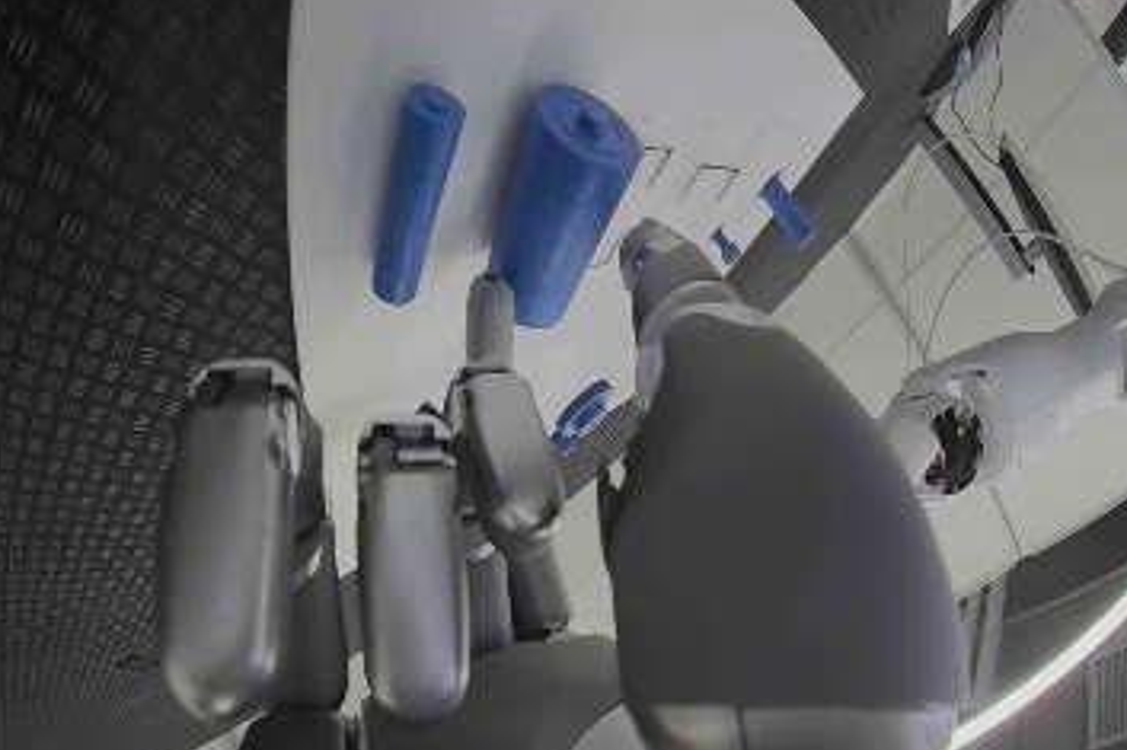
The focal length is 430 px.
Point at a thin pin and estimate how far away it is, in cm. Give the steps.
Location: (416, 193)
Endpoints: (385, 302), (438, 88)
Size in pixels = sqrt((438 - 385)^2 + (302 - 88)^2) = 220 px
Physical size: about 5.0 cm
Distance from the camera = focal length * physical size / size in pixels = 430 * 5.0 / 220 = 9.8 cm
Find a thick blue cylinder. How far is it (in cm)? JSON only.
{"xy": [566, 202], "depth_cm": 11.3}
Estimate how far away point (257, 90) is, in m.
0.066
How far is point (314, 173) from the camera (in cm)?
8.5
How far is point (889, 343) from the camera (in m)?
1.415
